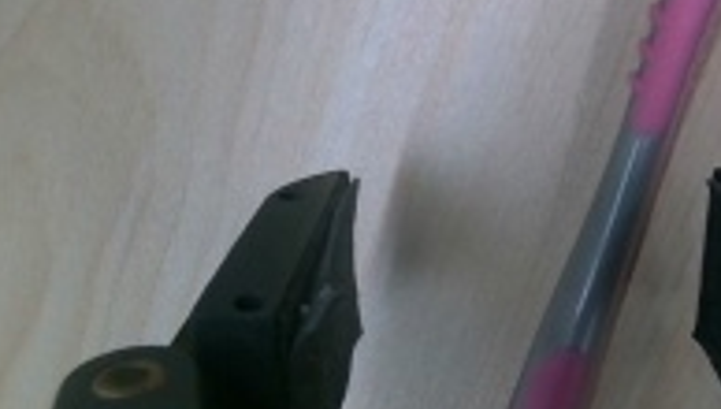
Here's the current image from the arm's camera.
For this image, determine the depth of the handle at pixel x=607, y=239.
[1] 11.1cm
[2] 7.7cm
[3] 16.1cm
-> [1]
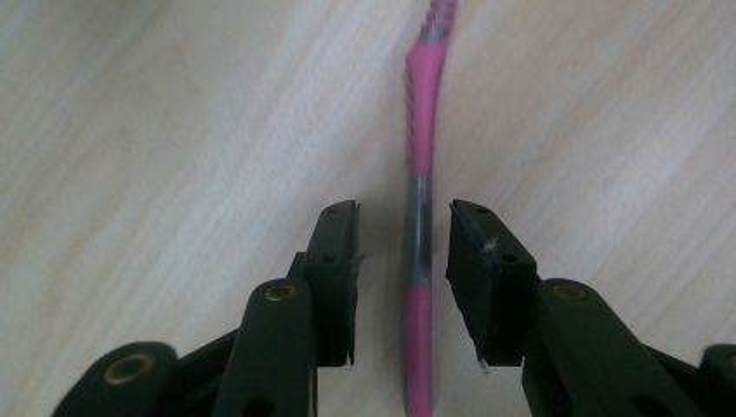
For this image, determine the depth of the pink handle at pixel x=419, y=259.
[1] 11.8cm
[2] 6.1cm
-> [1]
